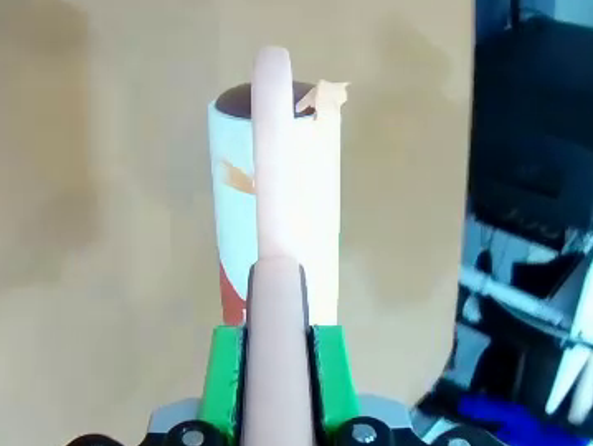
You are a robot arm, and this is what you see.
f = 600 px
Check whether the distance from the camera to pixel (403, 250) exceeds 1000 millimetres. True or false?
false

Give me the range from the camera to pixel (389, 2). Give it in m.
Pixel (389, 2) sits about 0.357 metres away.

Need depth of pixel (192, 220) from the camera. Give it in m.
It's about 0.301 metres away.

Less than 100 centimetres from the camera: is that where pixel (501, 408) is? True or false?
false

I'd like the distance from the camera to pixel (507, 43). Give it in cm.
Roughly 185.0 centimetres from the viewpoint.

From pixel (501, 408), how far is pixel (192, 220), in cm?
Just about 202.0 centimetres.

